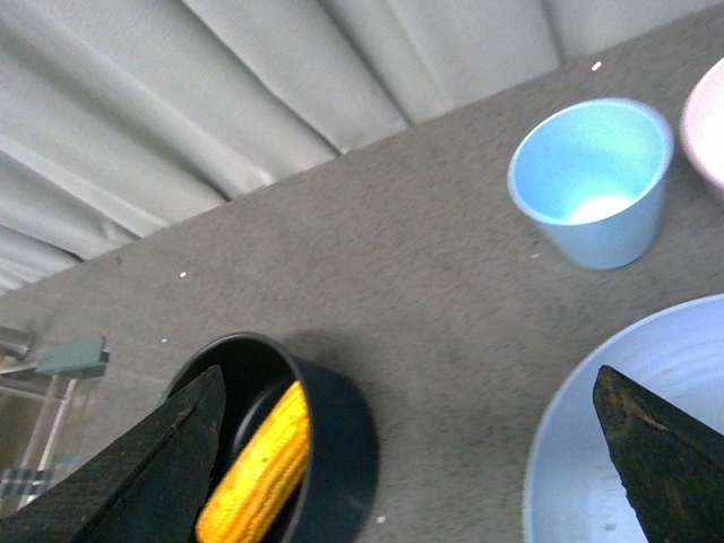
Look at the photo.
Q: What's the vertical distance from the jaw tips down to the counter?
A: around 8.2 inches
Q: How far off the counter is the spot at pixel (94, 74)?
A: around 8.0 inches
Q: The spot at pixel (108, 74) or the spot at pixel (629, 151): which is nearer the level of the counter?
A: the spot at pixel (629, 151)
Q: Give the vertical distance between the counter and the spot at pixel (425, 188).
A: around 0.0 inches
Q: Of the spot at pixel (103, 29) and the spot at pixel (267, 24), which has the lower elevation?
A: the spot at pixel (267, 24)
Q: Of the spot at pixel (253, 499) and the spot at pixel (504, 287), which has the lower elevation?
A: the spot at pixel (504, 287)
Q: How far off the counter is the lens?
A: around 11.6 inches
